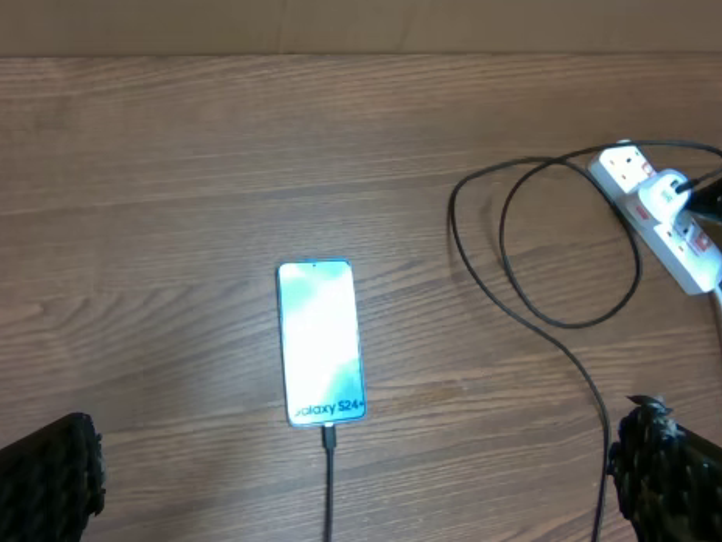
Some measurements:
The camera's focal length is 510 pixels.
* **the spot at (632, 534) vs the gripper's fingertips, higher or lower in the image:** Lower
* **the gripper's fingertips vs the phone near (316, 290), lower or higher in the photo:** Lower
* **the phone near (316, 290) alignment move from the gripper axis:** Left: 2.7 cm, down: 17.6 cm
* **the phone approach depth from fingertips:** 37.2 cm
